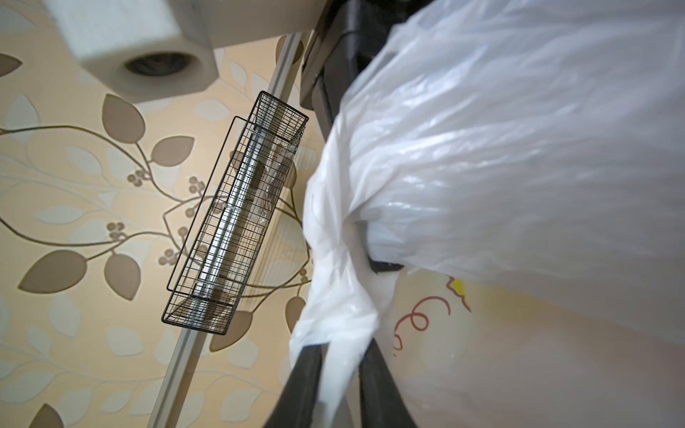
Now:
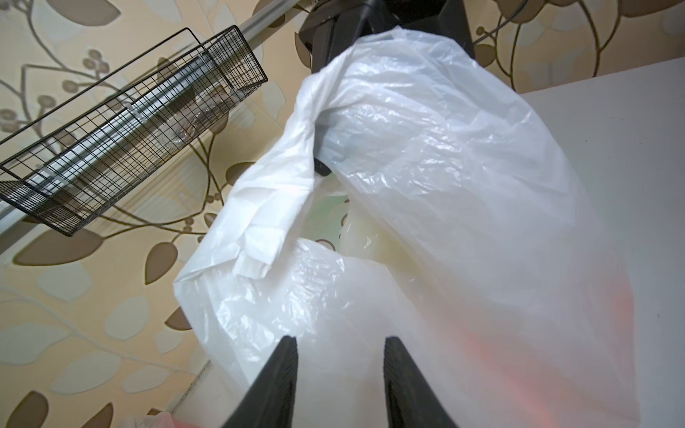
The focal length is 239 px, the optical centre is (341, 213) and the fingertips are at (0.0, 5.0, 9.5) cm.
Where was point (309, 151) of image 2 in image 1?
[354, 283]
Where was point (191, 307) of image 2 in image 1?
out of view
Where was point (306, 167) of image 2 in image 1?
[358, 307]
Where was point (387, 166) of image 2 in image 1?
[491, 237]
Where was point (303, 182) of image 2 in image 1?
[361, 323]
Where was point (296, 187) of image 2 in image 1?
[354, 331]
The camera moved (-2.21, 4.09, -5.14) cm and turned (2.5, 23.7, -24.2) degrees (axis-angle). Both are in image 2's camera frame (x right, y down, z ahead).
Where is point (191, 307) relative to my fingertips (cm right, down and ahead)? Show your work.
Same point in image 1: out of view, so can't triangulate
Depth ~ 11.0 cm
Right of the camera ~ -6.9 cm
Down from the camera ~ 4.1 cm
Offset = (right, down, depth) - fingertips = (-6.9, 4.1, 11.0) - (0.0, 5.0, 9.5) = (-6.9, -0.9, 1.5) cm
Would the fingertips close on that exact spot? no
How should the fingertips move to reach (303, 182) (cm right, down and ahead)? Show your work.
Same point in image 1: (361, 323)
Lens distortion: small
Without the rotation = (361, 323) rotated by (-2.5, -23.7, 24.2) degrees = (204, 323)
Disparity in y = 323 - 182 = 141 px
Pixels from centre = 323 - 213 = 110 px
Depth = (focal length * move down - pixels from centre * move ahead) / disparity = (239 * 4.09 - 110 * (-5.14)) / 141 = (977.51 - (-565.4)) / 141 = 1542.91 / 141 = 10.9 cm
Right of the camera = (x - centre x) * depth / focal length = (303 - 341) * 10.9 / 239 = -1.7 cm
Down from the camera = (y - centre y) * depth / focal length = (182 - 213) * 10.9 / 239 = -1.4 cm
Offset = (right, down, depth) - fingertips = (-1.7, -1.4, 10.9) - (0.0, 5.0, 9.5) = (-1.7, -6.4, 1.4) cm
Would the fingertips close on that exact spot? no
